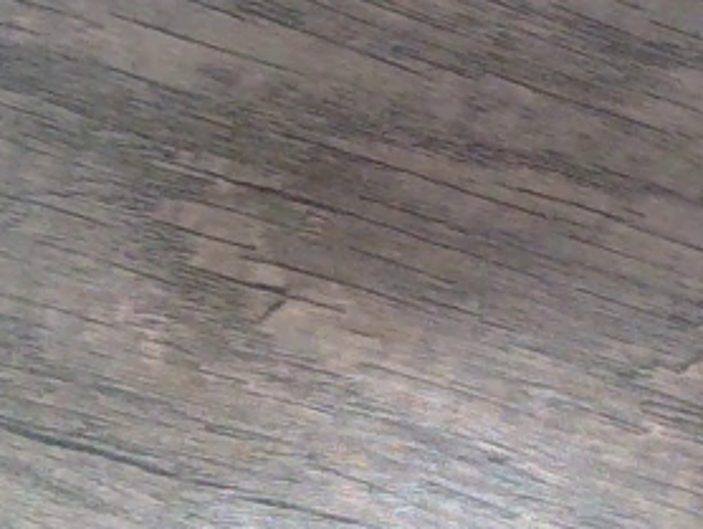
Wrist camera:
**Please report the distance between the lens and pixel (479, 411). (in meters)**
0.140 meters.

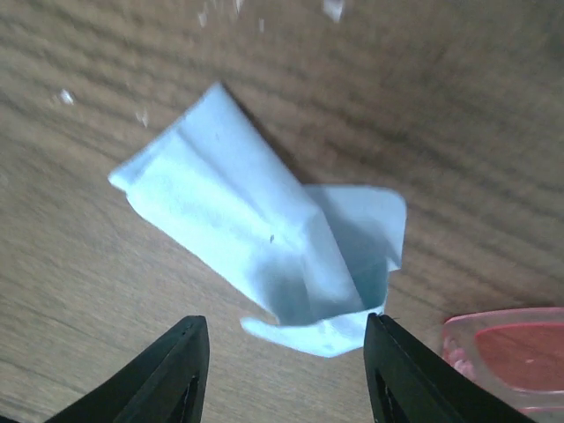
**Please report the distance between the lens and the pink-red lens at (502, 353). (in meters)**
0.167 meters.

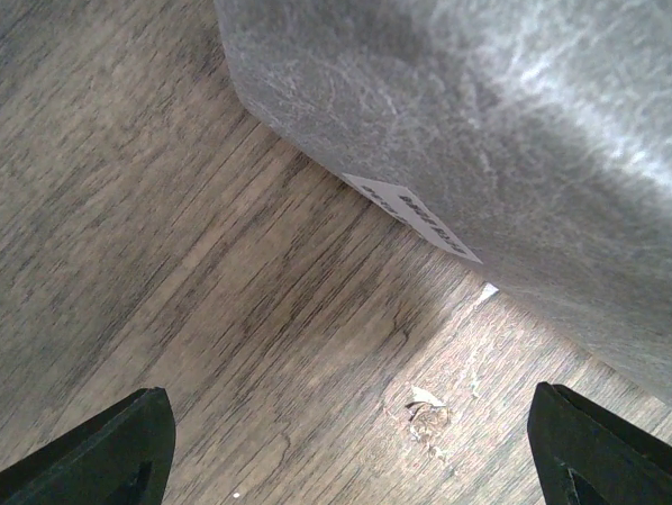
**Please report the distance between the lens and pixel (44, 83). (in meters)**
0.107 meters.

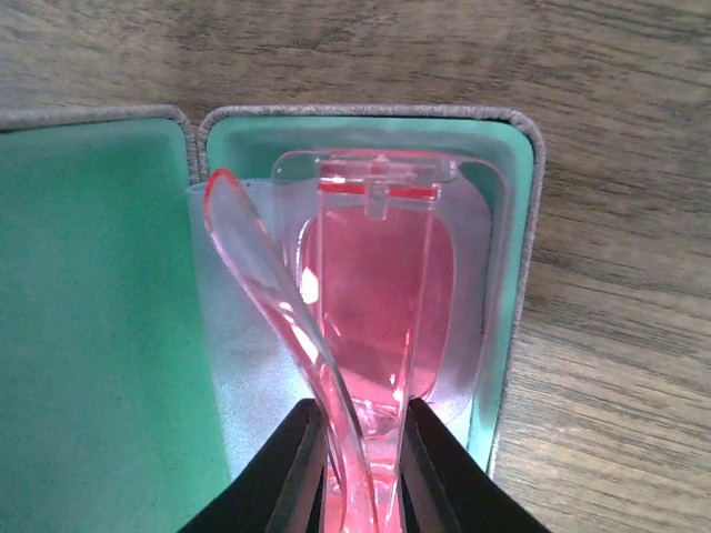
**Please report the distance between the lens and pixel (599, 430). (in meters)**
0.107 meters.

